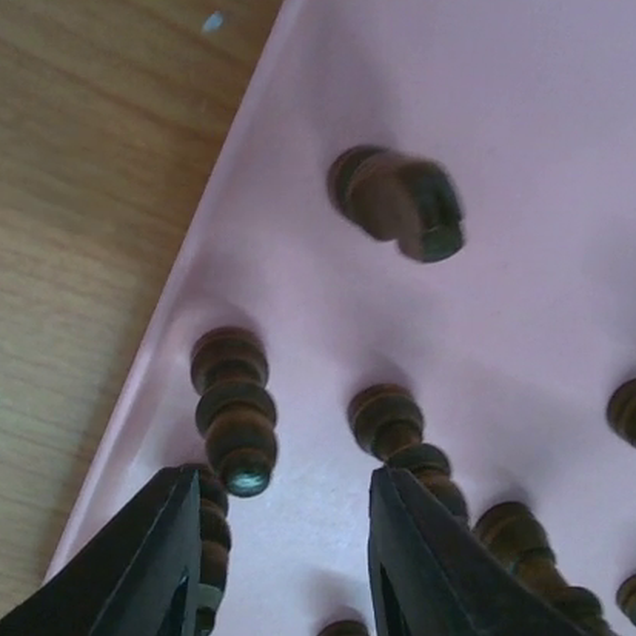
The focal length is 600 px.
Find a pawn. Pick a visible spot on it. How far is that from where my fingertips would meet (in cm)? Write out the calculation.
Where the fingertips would meet: pixel (286, 504), depth ≈ 9.5 cm
Pawn: pixel (234, 411), depth ≈ 10.6 cm
Ahead = object depth - fingertip depth = 10.6 - 9.5 = 1.1 cm
Right of the fingertips ≈ -0.9 cm
Down from the fingertips ≈ -1.3 cm
Distance = √(ahead² + right² + down²) = √(1.1² + (-0.9)² + (-1.3)²) = 1.9 cm
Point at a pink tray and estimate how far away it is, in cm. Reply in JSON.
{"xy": [584, 65], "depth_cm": 12.6}
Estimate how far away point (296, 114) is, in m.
0.12
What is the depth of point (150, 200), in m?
0.12
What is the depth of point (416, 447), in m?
0.12
